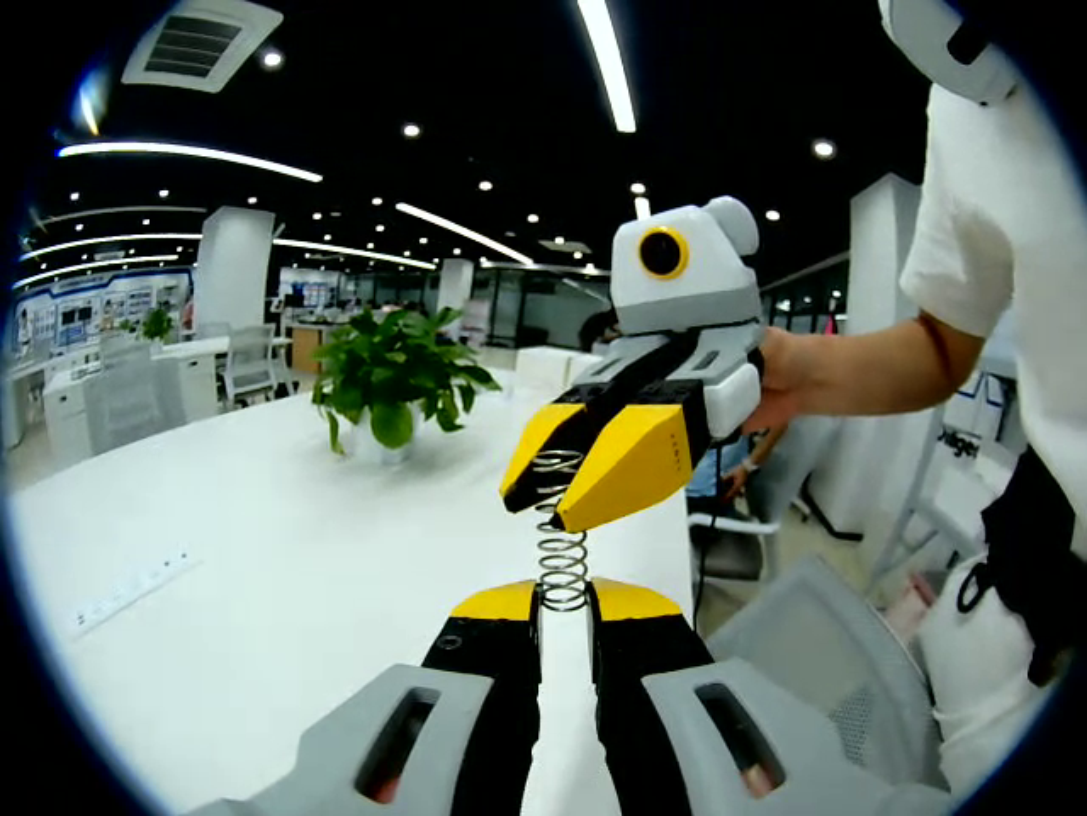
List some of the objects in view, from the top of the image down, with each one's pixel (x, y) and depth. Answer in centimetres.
1. green potted plant: [399, 366], 54.8 cm
2. gray mesh chair: [731, 546], 106.3 cm

